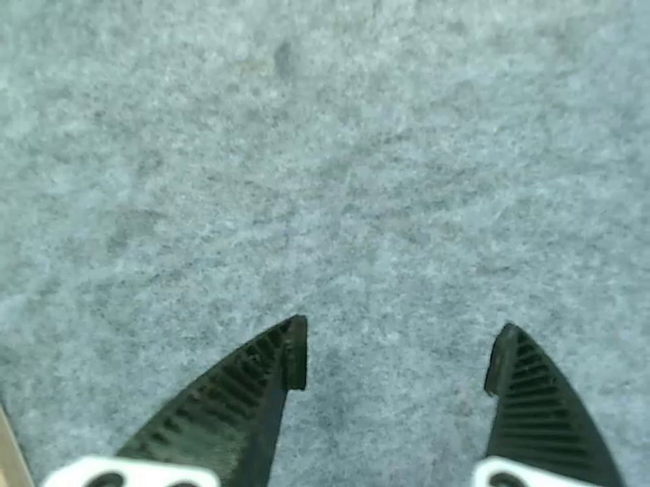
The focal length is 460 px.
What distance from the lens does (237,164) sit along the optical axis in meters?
0.13

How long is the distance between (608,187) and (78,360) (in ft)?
0.52

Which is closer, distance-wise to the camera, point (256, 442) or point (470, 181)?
point (256, 442)

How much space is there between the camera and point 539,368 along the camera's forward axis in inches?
3.99

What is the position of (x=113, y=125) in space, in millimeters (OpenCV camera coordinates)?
(-66, -35, 137)

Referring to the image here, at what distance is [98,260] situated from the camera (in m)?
0.14

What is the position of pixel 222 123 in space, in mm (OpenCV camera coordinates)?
(-33, -35, 134)

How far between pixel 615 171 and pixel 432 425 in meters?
0.09

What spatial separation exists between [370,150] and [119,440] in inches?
4.46

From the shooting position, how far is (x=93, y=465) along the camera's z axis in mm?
72

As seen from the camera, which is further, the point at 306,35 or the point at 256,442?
the point at 306,35

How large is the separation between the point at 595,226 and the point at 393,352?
65mm

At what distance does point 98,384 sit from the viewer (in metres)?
0.14

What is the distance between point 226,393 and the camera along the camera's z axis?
0.306 ft

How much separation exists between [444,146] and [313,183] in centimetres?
3.8

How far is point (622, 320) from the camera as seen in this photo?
12.4 cm

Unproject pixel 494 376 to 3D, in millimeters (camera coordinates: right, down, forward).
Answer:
(37, 31, 107)

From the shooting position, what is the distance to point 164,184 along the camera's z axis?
0.444 ft

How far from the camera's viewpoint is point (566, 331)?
126 mm

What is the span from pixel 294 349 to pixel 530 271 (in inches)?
2.68

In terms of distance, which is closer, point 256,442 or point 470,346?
point 256,442
